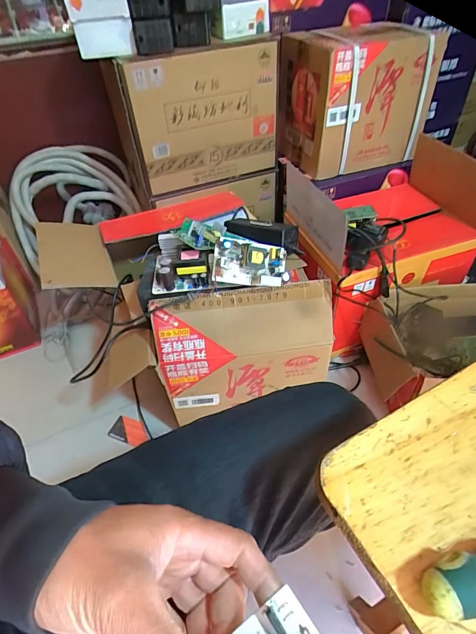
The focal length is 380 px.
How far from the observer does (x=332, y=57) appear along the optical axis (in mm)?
791

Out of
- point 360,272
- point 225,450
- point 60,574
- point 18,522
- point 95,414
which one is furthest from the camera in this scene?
point 95,414

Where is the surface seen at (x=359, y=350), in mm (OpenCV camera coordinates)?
(309, 85, 960)

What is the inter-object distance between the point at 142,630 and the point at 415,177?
1.121 m

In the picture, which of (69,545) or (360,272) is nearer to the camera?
(69,545)

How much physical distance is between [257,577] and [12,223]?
3.926ft

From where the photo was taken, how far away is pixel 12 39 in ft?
3.066

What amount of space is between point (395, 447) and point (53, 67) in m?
1.214

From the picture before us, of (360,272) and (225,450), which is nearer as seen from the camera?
(225,450)

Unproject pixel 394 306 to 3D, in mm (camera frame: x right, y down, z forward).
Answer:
(352, -24, 848)

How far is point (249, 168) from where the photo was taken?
1048 millimetres

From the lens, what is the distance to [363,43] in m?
0.800

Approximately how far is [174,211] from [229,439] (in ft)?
2.543

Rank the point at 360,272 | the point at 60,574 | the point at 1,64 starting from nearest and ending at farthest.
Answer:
the point at 60,574 → the point at 360,272 → the point at 1,64

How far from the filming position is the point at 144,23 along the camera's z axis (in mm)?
721

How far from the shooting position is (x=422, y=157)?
38.64 inches

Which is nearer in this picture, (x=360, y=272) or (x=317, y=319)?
(x=317, y=319)

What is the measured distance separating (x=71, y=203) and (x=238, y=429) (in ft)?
3.721

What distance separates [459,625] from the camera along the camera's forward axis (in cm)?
18.7

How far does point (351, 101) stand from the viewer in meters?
0.865

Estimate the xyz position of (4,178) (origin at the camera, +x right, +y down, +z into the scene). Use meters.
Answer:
(-0.768, -0.456, 1.238)

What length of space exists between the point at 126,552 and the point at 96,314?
1044 mm

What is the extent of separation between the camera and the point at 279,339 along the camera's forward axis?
0.643 metres
